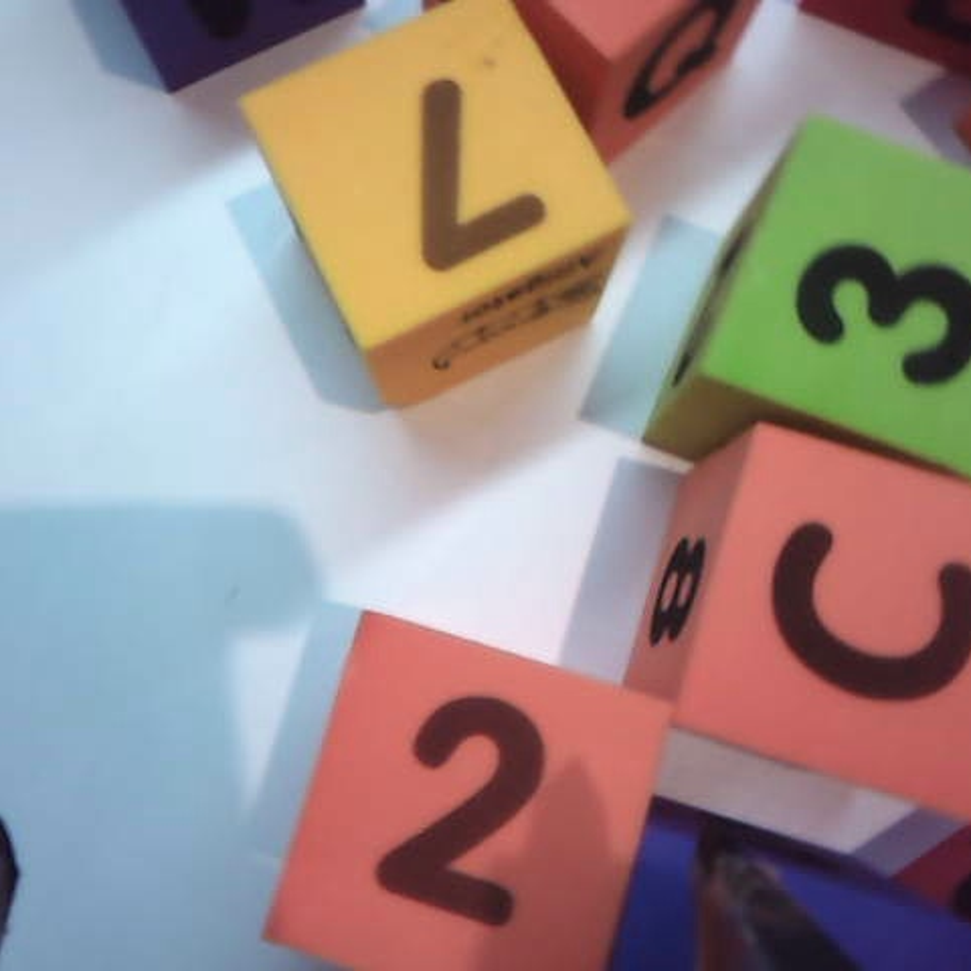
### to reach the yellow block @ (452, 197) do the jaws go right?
yes

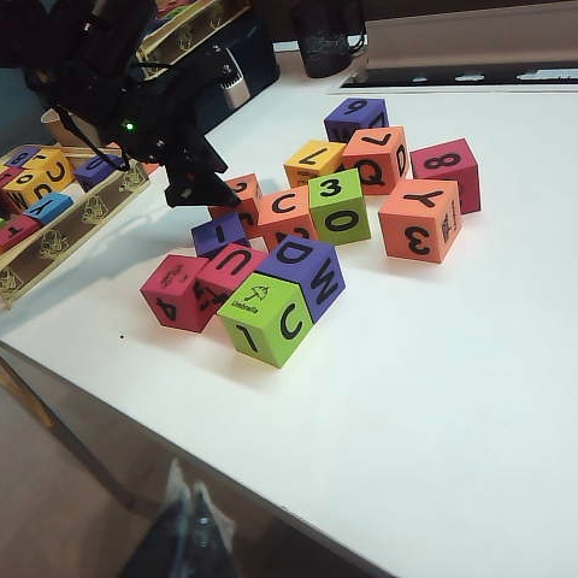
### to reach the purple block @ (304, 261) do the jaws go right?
yes

